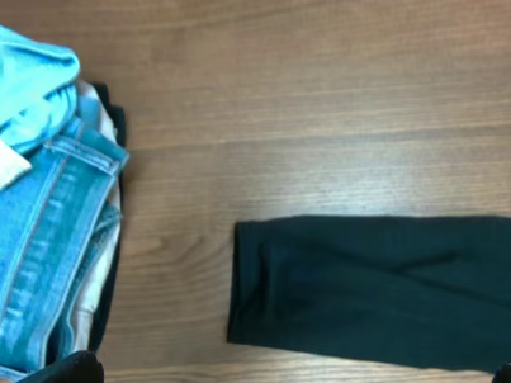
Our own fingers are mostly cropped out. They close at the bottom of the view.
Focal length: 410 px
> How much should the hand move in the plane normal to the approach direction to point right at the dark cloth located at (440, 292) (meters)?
right: 0.141 meters and down: 0.164 meters
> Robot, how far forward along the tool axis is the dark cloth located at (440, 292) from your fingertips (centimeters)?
26.9 centimeters
